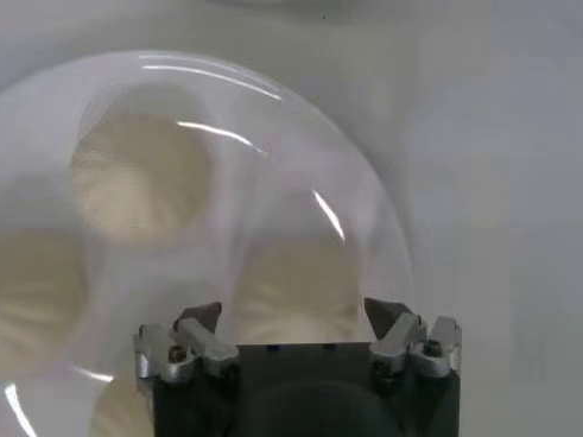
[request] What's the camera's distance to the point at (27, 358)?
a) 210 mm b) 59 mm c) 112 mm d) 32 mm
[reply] a)
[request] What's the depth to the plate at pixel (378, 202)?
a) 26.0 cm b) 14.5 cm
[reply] a)
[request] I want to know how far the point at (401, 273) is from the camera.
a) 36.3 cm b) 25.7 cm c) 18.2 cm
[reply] b)
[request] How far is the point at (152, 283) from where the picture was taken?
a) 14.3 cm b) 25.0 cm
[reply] b)
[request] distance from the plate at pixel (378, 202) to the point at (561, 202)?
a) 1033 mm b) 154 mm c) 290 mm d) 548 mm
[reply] b)
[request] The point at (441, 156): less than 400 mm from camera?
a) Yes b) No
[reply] a)
